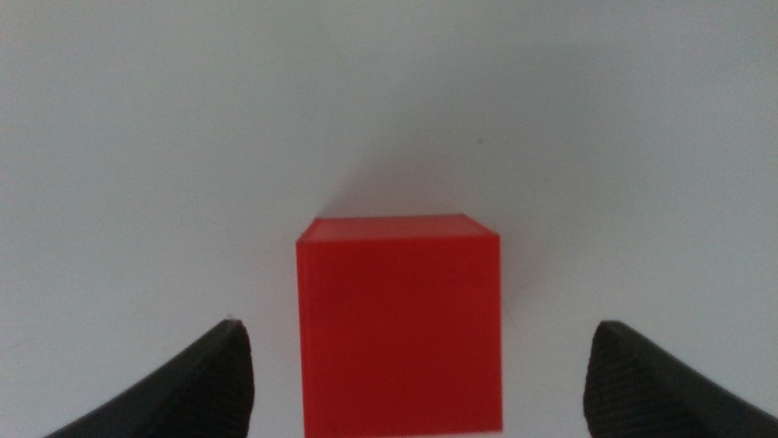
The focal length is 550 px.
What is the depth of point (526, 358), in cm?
18.7
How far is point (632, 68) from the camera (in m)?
0.175
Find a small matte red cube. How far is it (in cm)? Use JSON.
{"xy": [398, 274], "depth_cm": 13.5}
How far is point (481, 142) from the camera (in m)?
0.175
